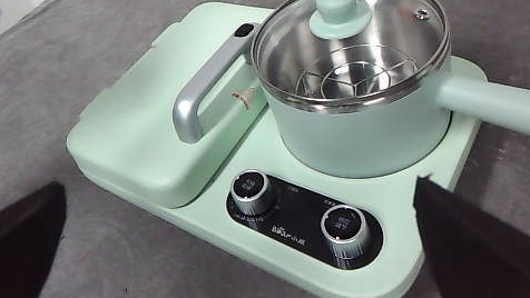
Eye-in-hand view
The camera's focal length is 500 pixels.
Input: If someone wants to set a spoon beside the lid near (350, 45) on the same side as the gripper, which side, left or right, in the camera's view should they use?
Output: left
Input: Sweeping right in the camera image, does the gripper travel toward or away from the lid?
Output: toward
